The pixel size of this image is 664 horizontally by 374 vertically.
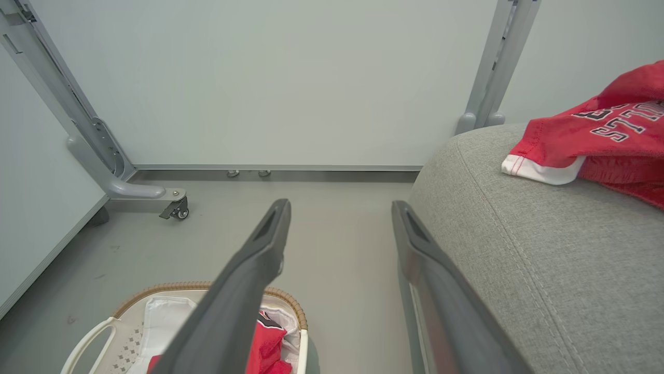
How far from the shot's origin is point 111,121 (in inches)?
26.19

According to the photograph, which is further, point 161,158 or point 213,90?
point 161,158

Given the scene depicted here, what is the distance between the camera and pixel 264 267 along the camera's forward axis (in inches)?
3.23

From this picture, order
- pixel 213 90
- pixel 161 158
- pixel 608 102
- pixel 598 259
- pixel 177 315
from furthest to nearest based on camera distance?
pixel 161 158
pixel 213 90
pixel 177 315
pixel 608 102
pixel 598 259

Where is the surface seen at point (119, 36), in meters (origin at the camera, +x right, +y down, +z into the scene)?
(-0.454, -0.321, 0.521)

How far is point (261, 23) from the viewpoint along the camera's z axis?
0.498 metres

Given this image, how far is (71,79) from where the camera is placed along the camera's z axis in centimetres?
58.1

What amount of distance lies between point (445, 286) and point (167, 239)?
74.3cm

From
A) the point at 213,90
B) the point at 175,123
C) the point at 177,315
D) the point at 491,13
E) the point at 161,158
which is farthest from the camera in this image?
the point at 161,158

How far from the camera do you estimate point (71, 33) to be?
51.8 cm

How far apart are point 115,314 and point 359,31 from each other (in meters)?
0.632

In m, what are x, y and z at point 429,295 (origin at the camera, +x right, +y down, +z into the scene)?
(0.027, 0.030, 0.070)

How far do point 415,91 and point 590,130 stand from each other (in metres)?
0.401

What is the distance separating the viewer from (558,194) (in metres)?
0.234

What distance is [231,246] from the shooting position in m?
0.622

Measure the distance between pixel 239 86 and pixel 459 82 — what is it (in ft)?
1.630

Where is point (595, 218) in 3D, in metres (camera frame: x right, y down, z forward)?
(0.223, 0.027, 0.207)

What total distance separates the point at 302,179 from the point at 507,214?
2.033ft

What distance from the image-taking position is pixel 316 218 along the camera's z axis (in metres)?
0.680

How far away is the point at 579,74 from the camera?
52.6 centimetres

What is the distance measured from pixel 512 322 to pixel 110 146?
3.016 ft

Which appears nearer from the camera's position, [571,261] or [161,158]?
[571,261]

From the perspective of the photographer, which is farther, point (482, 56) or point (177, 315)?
point (482, 56)
